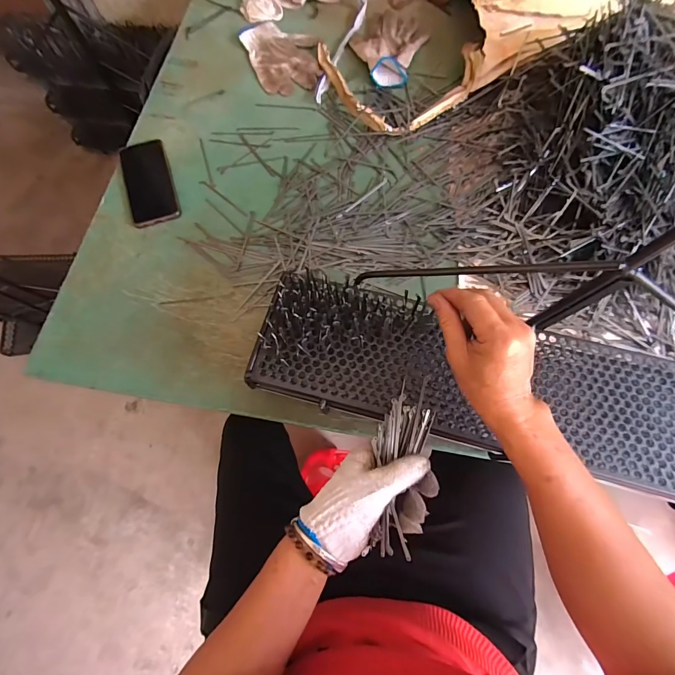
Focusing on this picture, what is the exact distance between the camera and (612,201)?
479 millimetres

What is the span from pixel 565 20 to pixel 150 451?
4.729 ft

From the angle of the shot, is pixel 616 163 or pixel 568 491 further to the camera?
pixel 616 163

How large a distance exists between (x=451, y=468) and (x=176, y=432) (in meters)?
0.856

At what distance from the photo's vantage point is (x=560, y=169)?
0.540m

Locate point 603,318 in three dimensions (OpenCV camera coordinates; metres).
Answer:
(0.375, -0.026, 0.500)

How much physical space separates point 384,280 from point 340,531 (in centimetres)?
35.2

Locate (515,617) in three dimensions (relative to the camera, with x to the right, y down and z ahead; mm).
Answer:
(210, 332, 420)

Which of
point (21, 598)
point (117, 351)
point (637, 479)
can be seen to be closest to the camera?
point (637, 479)

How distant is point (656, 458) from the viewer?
1.203ft

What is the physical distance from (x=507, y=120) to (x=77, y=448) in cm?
137.6

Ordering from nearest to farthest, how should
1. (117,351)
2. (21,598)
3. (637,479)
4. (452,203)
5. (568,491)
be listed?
(568,491), (637,479), (117,351), (452,203), (21,598)

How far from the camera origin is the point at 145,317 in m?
0.516

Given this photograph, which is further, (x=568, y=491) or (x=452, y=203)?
(x=452, y=203)

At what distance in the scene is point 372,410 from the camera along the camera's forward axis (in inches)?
15.15

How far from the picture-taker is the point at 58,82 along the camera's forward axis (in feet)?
3.796

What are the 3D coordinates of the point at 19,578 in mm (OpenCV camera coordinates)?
(-871, 658, 971)

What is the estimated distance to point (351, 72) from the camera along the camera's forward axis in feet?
2.176

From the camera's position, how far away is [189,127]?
0.634m

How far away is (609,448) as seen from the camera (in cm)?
36.7

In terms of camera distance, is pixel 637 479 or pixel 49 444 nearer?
pixel 637 479

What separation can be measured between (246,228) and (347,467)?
405mm

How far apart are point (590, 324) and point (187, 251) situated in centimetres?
60.5
